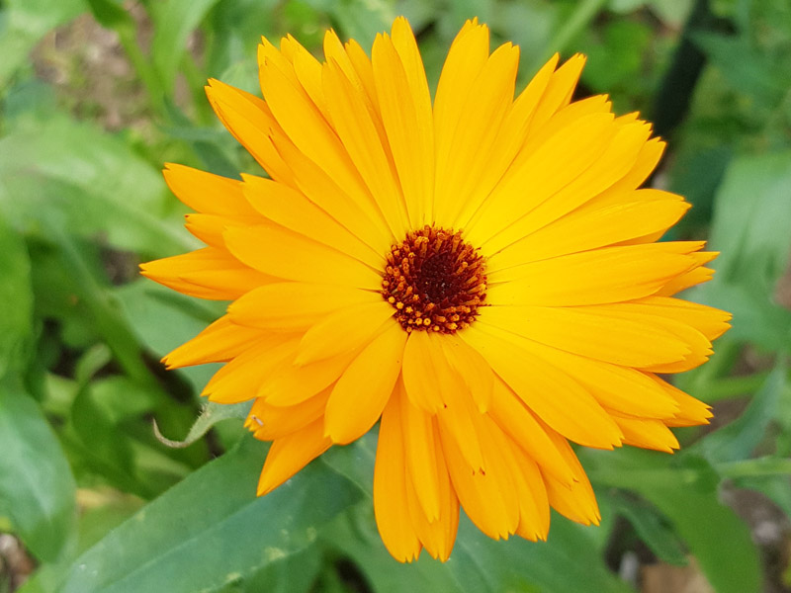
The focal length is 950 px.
- What's the camera depth reading for the dark red disc florets located at (434, 281)?
- It's 12 cm away.
- which of point (618, 306) and point (85, 433) does the camera see from farther away
- It would be point (85, 433).
- So how far away from us is the yellow petal located at (591, 277) in this picture?
- Around 11 cm.
- Compare point (85, 202) with point (578, 387): which one is closer to the camera?
- It looks like point (578, 387) is nearer.
- Estimate, in the real 3D scene, the distance from the dark red disc florets located at (434, 281) to the yellow petal located at (591, 277).
- It's about 2 cm.
- What distance separates point (85, 202) from point (578, 387)?
- 8 cm or so.
